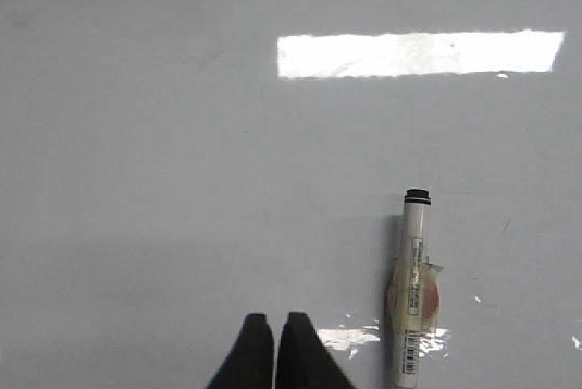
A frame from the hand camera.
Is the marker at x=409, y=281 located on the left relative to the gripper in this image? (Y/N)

N

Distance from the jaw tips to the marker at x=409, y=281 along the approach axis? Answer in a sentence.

The axial distance from the jaws to the marker at x=409, y=281 is 17.5 centimetres.

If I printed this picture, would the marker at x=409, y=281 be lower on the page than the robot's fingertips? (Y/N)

N.

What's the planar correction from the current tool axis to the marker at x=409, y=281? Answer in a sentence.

To center the marker at x=409, y=281 on the tool axis, the gripper moves 8.0 centimetres right and 8.1 centimetres down.

